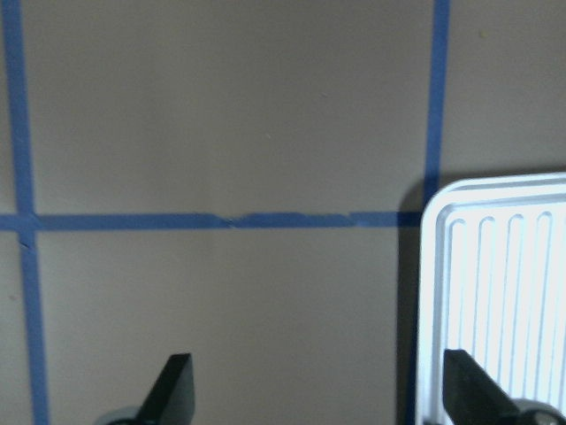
Going 20 cm along the direction the fingers point: short of the silvery tray seen at <495, 293> still?

No.

Is the target, the silvery tray seen at <495, 293>, left or right of where the fingers are?

right

